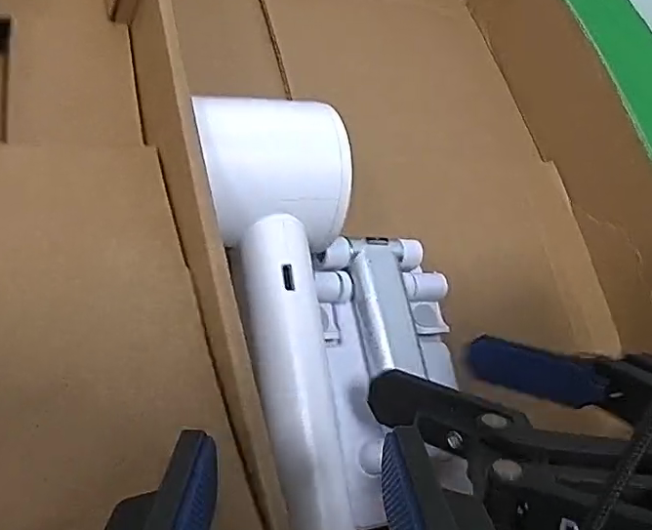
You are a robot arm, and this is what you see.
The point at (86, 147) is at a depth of 17.1 centimeters.
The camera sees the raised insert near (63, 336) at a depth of 13.4 centimeters.
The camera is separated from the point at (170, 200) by 17.7 centimeters.
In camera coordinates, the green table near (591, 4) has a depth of 58.3 centimeters.
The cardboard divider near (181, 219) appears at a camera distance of 17.0 centimeters.
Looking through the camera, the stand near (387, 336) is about 21.4 centimeters away.
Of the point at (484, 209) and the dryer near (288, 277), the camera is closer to the dryer near (288, 277).
